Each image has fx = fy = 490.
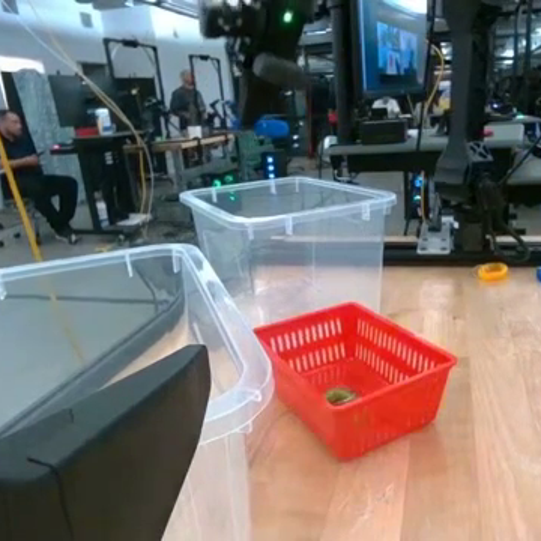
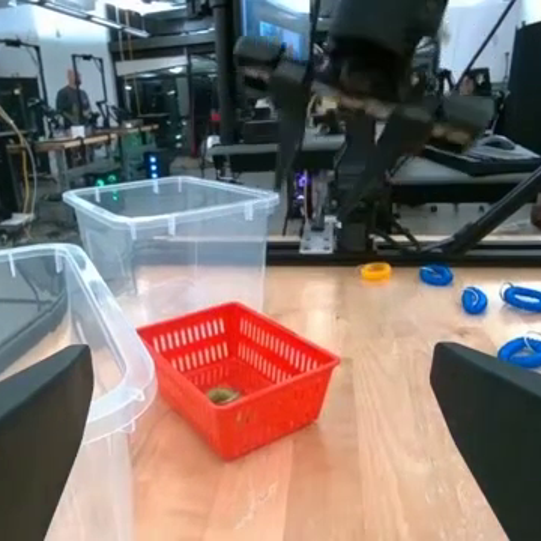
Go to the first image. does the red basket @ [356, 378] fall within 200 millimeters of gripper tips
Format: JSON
{"estimate": false}

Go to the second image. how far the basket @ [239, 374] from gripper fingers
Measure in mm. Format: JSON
{"estimate_mm": 343}

